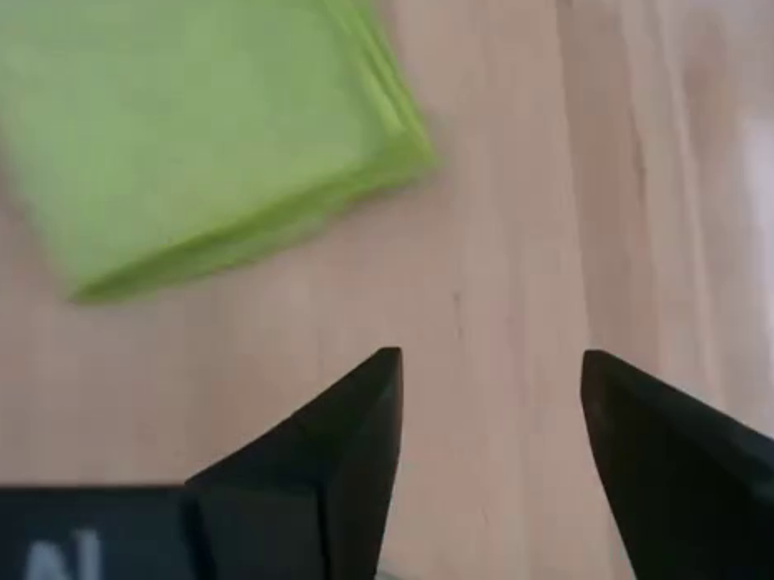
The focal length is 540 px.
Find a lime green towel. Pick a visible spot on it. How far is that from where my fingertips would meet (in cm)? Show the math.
Where the fingertips would meet: at (502, 371), depth ≈ 10.9 cm
Lime green towel: at (201, 112), depth ≈ 21.6 cm
Ahead = object depth − fingertip depth = 21.6 − 10.9 = 10.7 cm
Right of the fingertips ≈ -11.0 cm
Down from the fingertips ≈ -8.5 cm
Distance = √(ahead² + right² + down²) = √(10.7² + (-11.0)² + (-8.5)²) = 17.5 cm
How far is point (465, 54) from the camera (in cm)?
27.3
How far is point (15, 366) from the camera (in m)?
0.180
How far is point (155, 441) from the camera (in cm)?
19.4
